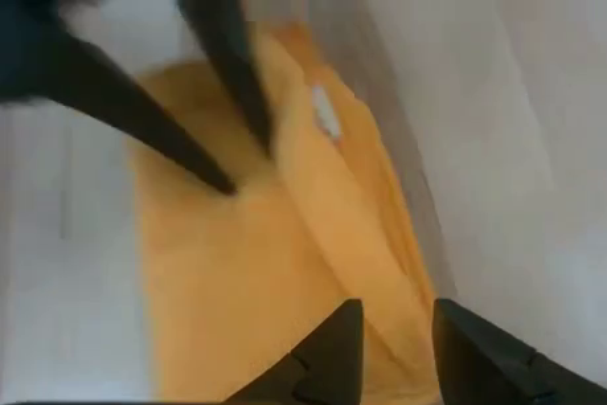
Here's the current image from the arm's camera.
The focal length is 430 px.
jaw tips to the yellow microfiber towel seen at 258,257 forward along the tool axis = 7.2cm
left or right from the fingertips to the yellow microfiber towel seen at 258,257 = left
